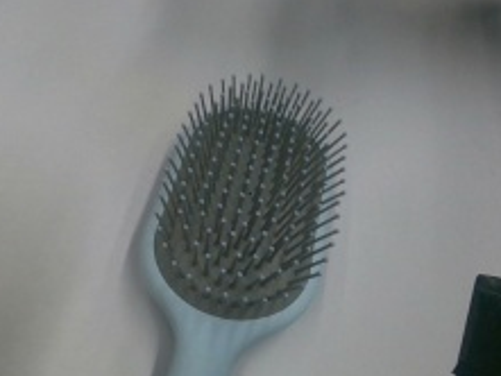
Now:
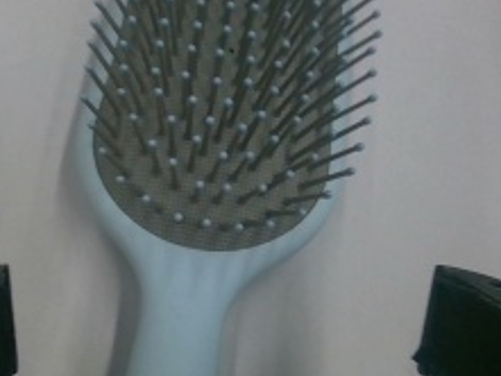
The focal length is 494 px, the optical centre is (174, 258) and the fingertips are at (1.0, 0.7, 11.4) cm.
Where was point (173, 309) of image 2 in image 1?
[195, 358]
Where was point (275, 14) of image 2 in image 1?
[278, 175]
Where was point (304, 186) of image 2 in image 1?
[292, 282]
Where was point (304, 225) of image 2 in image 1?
[291, 308]
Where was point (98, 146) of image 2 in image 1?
[160, 241]
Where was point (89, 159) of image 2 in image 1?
[150, 250]
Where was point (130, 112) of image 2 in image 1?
[183, 223]
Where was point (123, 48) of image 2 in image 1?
[182, 186]
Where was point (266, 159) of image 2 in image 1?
[267, 262]
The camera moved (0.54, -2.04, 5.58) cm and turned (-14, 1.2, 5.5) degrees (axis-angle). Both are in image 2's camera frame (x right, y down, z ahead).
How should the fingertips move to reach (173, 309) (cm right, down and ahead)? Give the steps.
Same point in image 1: (195, 358)
Lens distortion: small
Without the rotation = (195, 358) rotated by (14, -1.2, -5.5) degrees = (188, 234)
Disparity in y = 234 - 309 = -75 px
Pixels from centre = 234 - 258 = -24 px
Depth = (focal length * move down - pixels from centre * move ahead) / disparity = (494 * (-2.04) - (-24) * 5.58) / (-75) = (-1007.76 - (-133.92)) / (-75) = -873.84 / (-75) = 11.7 cm
Right of the camera = (x - centre x) * depth / focal length = (173 - 174) * 11.7 / 494 = 0.0 cm
Down from the camera = (y - centre y) * depth / focal length = (309 - 258) * 11.7 / 494 = 1.2 cm
From the fingertips = (right, down, depth) - fingertips = (0.0, 1.2, 11.7) - (1.0, 0.7, 11.4) = (-1.0, 0.5, 0.3) cm
If I closed now, would that point be between the fingertips? yes
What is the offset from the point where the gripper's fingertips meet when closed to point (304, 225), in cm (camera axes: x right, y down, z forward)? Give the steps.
Same point in image 1: (291, 308)
Lens distortion: small
Without the rotation = (291, 308) rotated by (14, -1.2, -5.5) degrees = (279, 176)
Disparity in y = 176 - 225 = -49 px
Pixels from centre = 176 - 258 = -82 px
Depth = (focal length * move down - pixels from centre * move ahead) / disparity = (494 * (-2.04) - (-82) * 5.58) / (-49) = (-1007.76 - (-457.56)) / (-49) = -550.2 / (-49) = 11.2 cm
Right of the camera = (x - centre x) * depth / focal length = (304 - 174) * 11.2 / 494 = 2.9 cm
Down from the camera = (y - centre y) * depth / focal length = (225 - 258) * 11.2 / 494 = -0.7 cm
From the fingertips = (right, down, depth) - fingertips = (2.9, -0.7, 11.2) - (1.0, 0.7, 11.4) = (1.9, -1.4, -0.2) cm
If I closed now, would that point be between the fingertips? maybe
